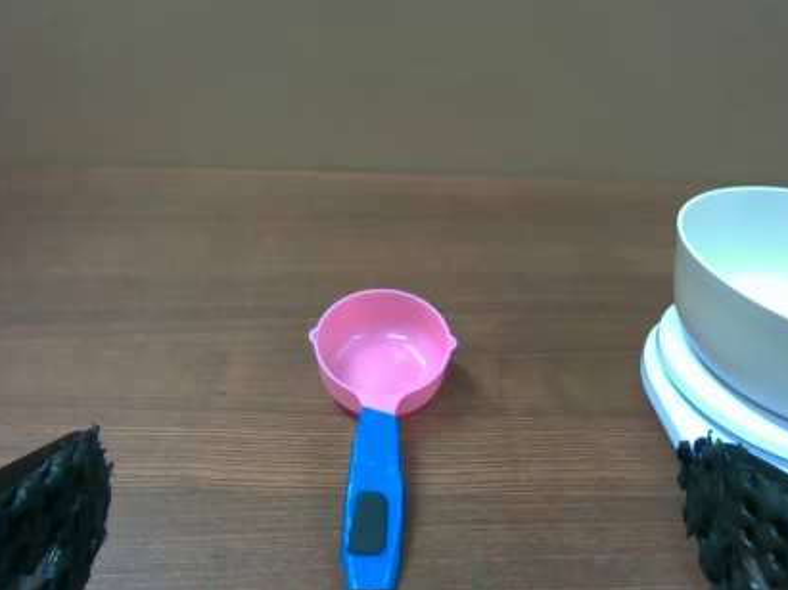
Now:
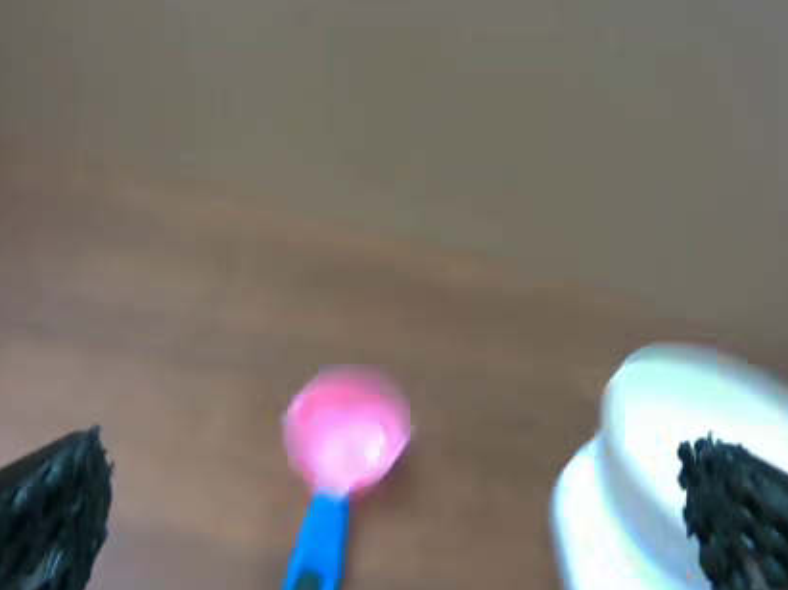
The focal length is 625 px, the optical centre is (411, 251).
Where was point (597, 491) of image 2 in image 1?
[681, 350]
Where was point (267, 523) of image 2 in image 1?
[314, 457]
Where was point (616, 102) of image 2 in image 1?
out of view
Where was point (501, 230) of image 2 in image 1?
[513, 132]
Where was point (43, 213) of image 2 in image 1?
[27, 212]
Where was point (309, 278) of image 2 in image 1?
[318, 219]
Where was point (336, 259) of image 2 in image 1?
[344, 197]
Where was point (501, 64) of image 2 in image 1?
out of view
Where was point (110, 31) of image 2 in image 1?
[54, 9]
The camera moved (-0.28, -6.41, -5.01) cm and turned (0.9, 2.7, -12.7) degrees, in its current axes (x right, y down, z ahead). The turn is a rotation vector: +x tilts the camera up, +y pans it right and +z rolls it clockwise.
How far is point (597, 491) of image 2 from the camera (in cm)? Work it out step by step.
In image 1: (681, 350)
Lens distortion: small
Without the rotation = (681, 350) rotated by (-0.9, -2.7, 12.7) degrees = (619, 411)
Disparity in y = 411 − 491 = -80 px
Pixels from centre = 411 − 251 = 160 px
Depth = (focal length × move down − pixels from centre × move ahead) ÷ disparity = (625 × (-6.41) − 160 × (-5.01)) ÷ (-80) = (-4006.25 − (-801.6)) ÷ (-80) = -3204.65 ÷ (-80) = 40.1 cm
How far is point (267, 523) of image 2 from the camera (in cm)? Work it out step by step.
In image 1: (314, 457)
Lens distortion: small
Without the rotation = (314, 457) rotated by (-0.9, -2.7, 12.7) degrees = (238, 440)
Disparity in y = 440 − 523 = -83 px
Pixels from centre = 440 − 251 = 189 px
Depth = (focal length × move down − pixels from centre × move ahead) ÷ disparity = (625 × (-6.41) − 189 × (-5.01)) ÷ (-83) = (-4006.25 − (-946.89)) ÷ (-83) = -3059.36 ÷ (-83) = 36.9 cm
